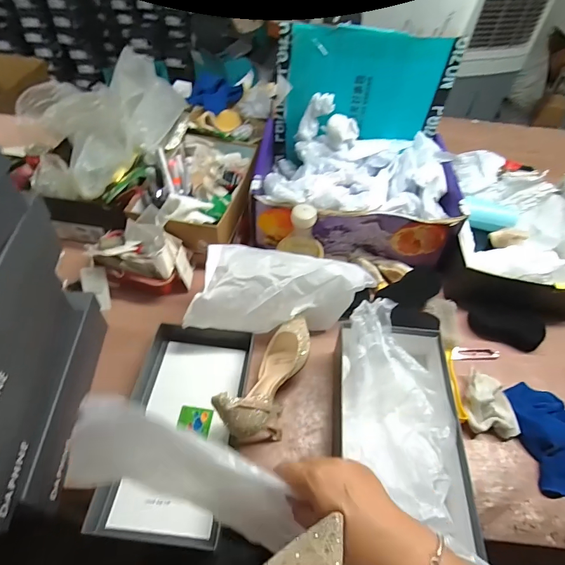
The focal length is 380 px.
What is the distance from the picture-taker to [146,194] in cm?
75.5

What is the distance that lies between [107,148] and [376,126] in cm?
56.2

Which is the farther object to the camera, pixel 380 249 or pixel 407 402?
pixel 380 249

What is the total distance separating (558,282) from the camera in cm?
64.2

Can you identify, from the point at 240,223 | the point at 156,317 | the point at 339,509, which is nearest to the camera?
the point at 339,509

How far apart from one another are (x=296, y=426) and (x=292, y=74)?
27.02 inches

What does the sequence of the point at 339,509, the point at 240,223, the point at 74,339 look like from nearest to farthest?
the point at 339,509
the point at 74,339
the point at 240,223

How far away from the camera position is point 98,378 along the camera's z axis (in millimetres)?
598

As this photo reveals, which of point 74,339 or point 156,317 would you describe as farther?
point 156,317

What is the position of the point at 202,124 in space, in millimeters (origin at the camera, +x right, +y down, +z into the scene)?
(-196, -386, 919)

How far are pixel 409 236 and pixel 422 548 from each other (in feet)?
1.758

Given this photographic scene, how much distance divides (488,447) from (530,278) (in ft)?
0.922

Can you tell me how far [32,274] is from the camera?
1.491 feet

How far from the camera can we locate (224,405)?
0.467m

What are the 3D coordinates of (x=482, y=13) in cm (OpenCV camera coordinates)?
(98.7, -132.5, 185.7)

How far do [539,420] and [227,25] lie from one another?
2747mm

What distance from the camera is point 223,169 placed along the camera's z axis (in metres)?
0.828

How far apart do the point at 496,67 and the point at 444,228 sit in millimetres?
1946

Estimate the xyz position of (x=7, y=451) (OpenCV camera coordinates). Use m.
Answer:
(-0.293, 0.180, 0.401)

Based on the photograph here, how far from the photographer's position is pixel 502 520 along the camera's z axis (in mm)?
500

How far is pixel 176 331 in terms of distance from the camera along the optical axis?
0.648 m

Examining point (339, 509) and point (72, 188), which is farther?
point (72, 188)

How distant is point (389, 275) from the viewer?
2.433ft
